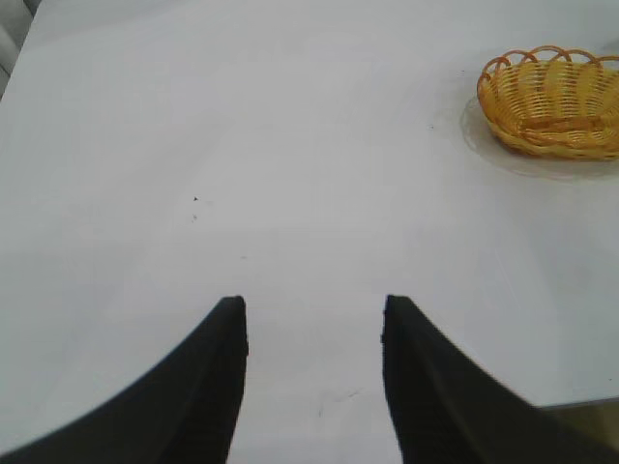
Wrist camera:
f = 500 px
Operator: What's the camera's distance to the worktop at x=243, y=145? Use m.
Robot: Around 0.479 m.
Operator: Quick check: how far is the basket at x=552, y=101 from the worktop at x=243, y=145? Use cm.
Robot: Around 29.7 cm.
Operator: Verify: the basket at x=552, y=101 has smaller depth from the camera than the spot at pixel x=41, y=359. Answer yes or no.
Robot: No.
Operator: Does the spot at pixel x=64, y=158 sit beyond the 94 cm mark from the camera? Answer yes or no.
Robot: No.
